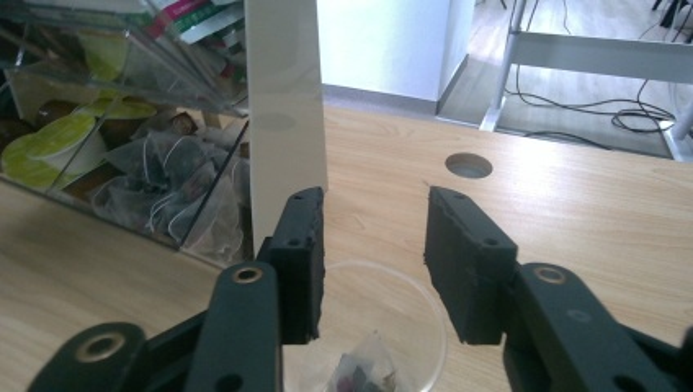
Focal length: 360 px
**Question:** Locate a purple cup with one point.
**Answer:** The camera can't see the purple cup from here.

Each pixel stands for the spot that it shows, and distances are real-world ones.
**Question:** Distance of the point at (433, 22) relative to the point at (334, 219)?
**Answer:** My estimate is 1602 millimetres.

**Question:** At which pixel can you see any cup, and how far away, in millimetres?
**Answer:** (384, 325), 244 millimetres

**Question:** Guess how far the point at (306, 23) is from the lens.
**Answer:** Roughly 252 millimetres.

